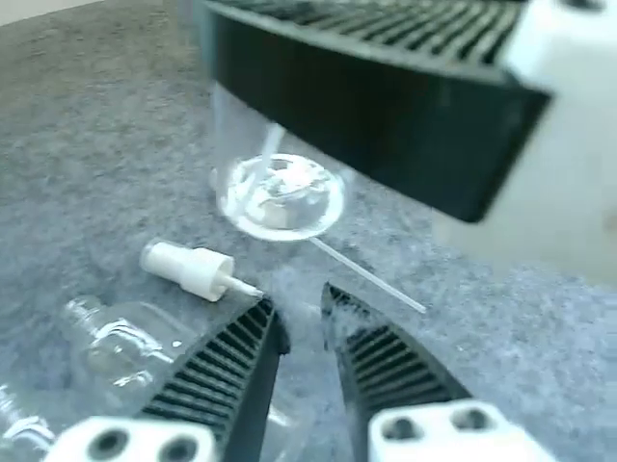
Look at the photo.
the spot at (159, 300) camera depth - 21.3 centimeters
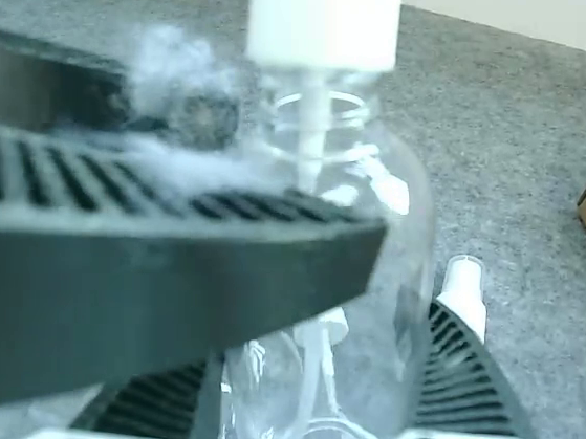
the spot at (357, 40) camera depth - 7.5 centimeters
